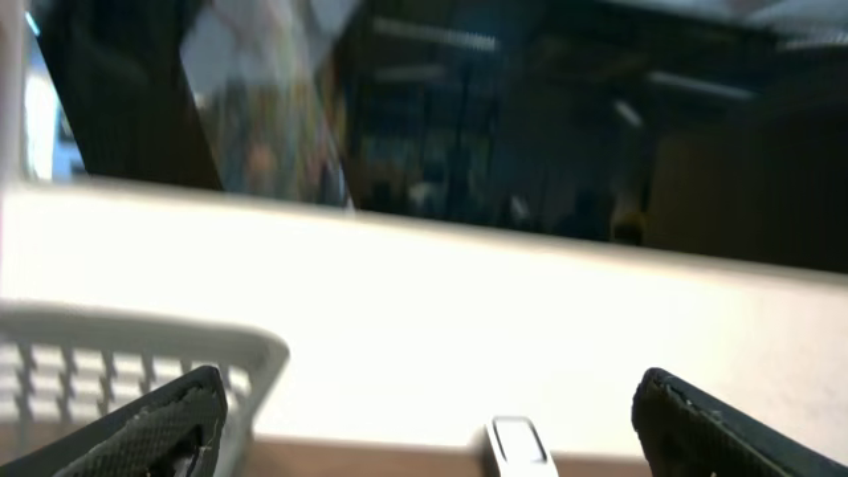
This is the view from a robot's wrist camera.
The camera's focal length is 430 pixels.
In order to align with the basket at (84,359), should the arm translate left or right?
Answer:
left
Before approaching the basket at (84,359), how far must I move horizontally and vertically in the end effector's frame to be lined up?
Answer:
left: 30.6 cm / down: 19.1 cm
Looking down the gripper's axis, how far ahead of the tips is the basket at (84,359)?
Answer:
22.2 cm
